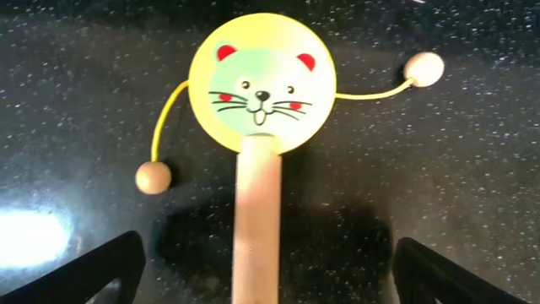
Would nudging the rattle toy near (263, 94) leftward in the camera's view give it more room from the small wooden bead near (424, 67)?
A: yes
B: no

A

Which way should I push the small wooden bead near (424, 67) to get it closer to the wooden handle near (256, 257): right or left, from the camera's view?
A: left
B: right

A

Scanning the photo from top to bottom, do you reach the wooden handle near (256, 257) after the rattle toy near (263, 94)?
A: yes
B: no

A

